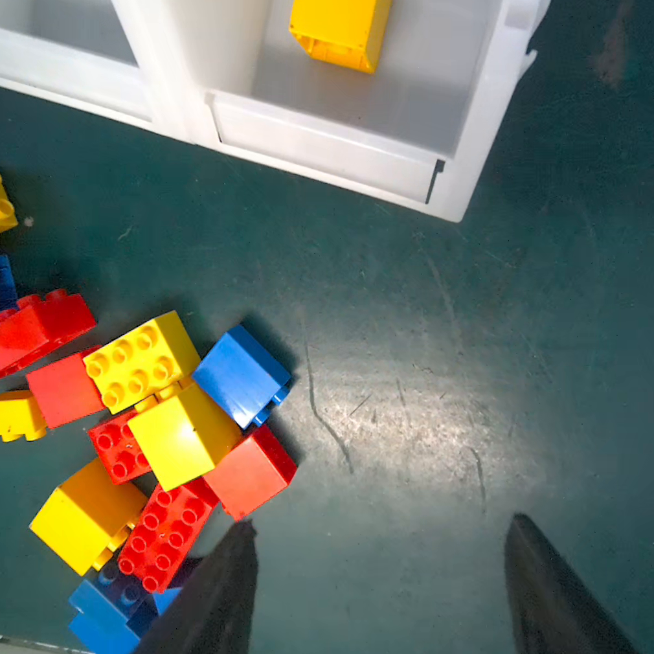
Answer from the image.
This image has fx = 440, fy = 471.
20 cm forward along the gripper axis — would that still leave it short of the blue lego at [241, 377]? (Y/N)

N

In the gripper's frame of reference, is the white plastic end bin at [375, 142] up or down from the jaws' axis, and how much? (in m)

Go 0.067 m up.

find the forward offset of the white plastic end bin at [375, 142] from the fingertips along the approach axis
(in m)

0.115 m in the pointing direction.

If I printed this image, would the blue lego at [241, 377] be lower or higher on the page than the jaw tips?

In the image, the blue lego at [241, 377] appears higher than the jaw tips.

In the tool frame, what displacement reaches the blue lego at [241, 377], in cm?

You'd move 6.5 cm left, 3.9 cm down and 12.2 cm forward.

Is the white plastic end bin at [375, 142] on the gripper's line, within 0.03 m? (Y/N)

N

